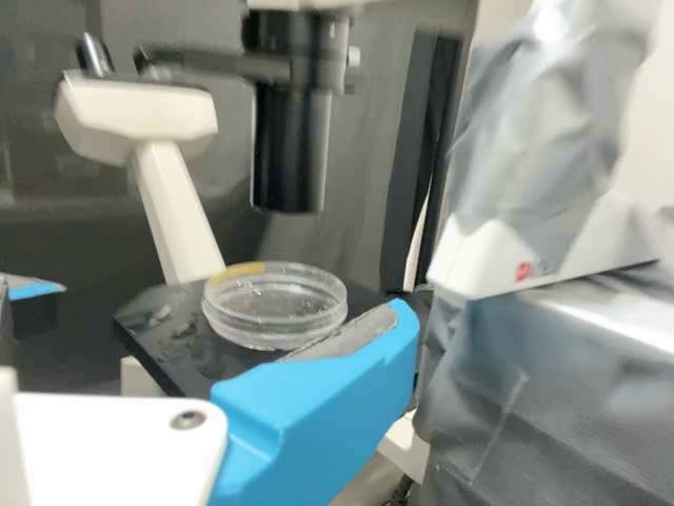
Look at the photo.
pixel <304, 104> vs pixel <492, 103> farther	pixel <304, 104>
pixel <489, 161> z distance from camera (metres)	0.132
less depth (pixel <204, 99> vs pixel <606, 365>)	pixel <606, 365>
distance camera to pixel <268, 32> (metres)	0.216
pixel <606, 365>–pixel <492, 103> distance (metres)	0.080
direct distance pixel <304, 104>–pixel <530, 103> (metres)	0.130
